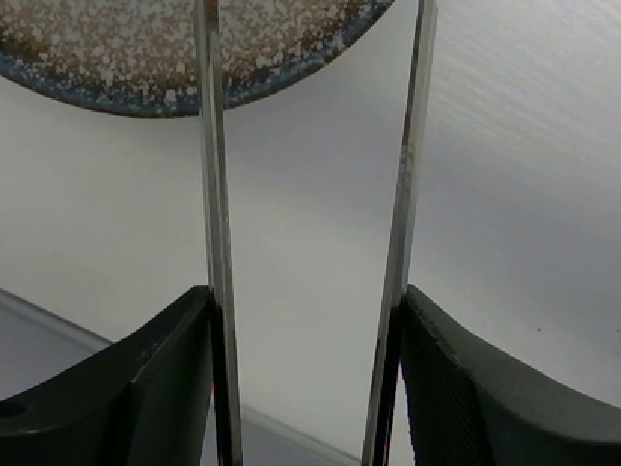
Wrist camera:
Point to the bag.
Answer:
not in view
At which pixel can you see the speckled plate, and how far away, in mm?
Answer:
<112, 29>, 275 millimeters
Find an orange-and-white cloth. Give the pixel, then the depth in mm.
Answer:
not in the image
